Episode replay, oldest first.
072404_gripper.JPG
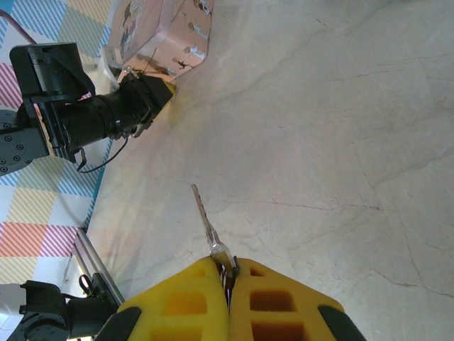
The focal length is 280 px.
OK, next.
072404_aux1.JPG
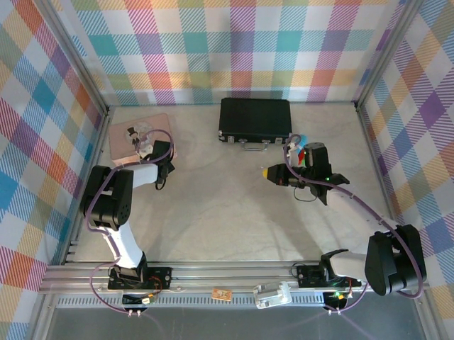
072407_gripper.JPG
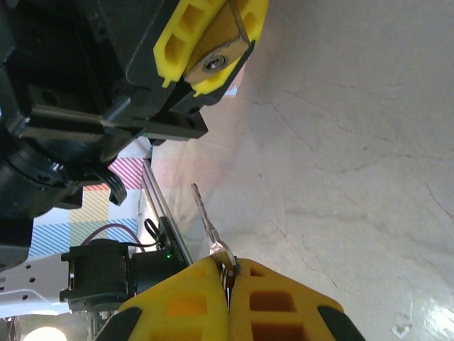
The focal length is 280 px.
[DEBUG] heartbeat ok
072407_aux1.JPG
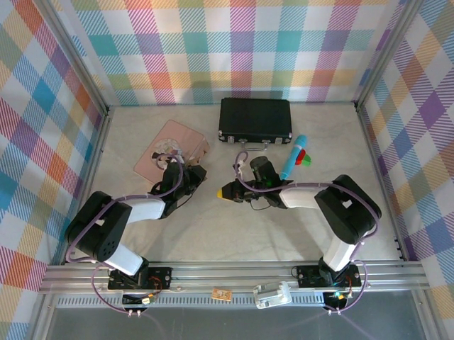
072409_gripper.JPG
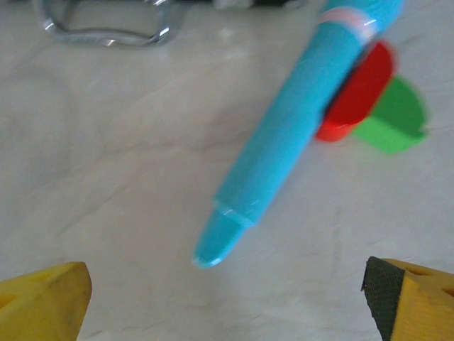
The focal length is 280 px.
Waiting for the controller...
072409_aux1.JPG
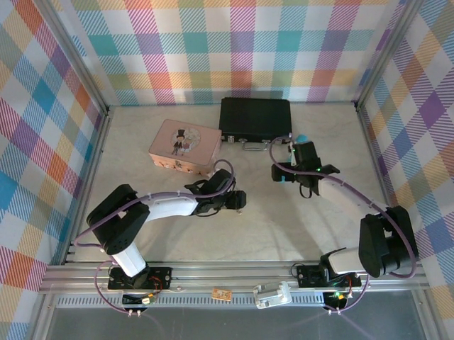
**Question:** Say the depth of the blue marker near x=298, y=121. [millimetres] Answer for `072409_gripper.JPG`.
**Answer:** 163 mm.

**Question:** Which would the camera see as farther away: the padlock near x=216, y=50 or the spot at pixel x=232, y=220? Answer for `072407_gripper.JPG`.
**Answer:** The spot at pixel x=232, y=220.

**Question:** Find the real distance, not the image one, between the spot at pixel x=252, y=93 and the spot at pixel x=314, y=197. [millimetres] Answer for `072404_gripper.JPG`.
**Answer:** 156 mm.

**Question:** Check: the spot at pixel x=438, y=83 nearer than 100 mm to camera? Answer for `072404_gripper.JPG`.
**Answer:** Nope.

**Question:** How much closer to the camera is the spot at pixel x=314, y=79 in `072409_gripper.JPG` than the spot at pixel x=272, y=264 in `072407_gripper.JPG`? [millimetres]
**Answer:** 55 mm.

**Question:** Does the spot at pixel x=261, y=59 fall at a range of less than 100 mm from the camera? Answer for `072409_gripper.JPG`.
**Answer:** Nope.

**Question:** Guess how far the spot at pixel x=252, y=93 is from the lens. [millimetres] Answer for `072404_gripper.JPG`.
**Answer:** 341 mm.

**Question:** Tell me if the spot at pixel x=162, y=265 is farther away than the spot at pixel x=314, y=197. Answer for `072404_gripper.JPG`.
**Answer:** Yep.

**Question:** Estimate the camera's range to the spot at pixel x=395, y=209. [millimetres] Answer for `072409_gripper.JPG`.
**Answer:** 179 mm.

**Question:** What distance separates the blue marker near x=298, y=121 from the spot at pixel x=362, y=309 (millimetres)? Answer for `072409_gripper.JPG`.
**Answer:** 121 mm.

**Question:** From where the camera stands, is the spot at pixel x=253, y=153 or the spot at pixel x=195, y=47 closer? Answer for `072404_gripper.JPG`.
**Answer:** The spot at pixel x=253, y=153.

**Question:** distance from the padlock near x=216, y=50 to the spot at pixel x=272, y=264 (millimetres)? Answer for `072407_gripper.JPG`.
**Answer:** 170 mm.

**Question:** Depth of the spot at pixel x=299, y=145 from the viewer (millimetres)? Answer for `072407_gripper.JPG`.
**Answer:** 192 mm.

